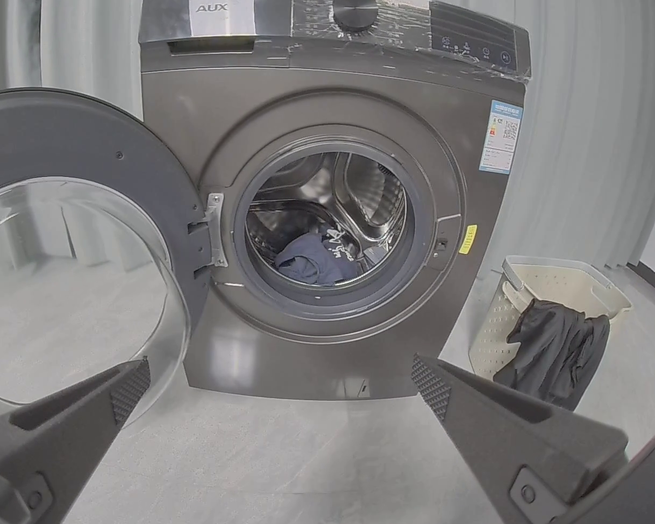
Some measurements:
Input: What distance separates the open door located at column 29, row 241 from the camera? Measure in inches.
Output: 32.6 inches.
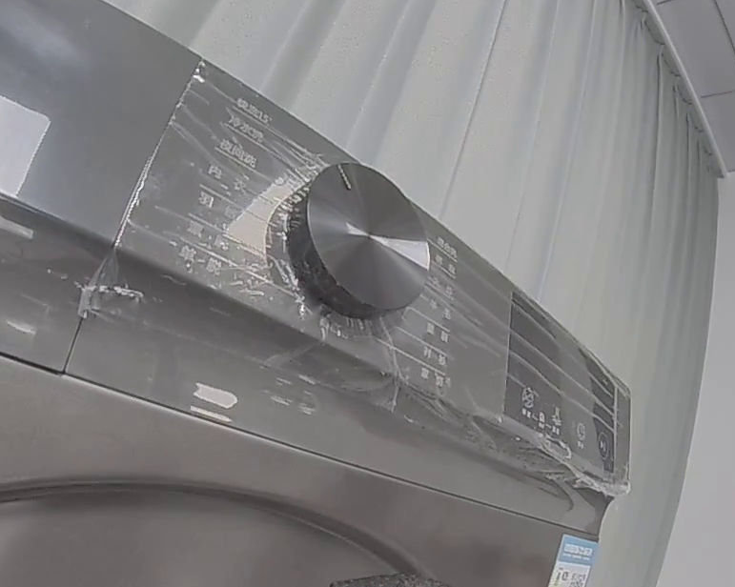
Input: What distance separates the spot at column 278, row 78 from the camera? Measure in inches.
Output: 33.1 inches.
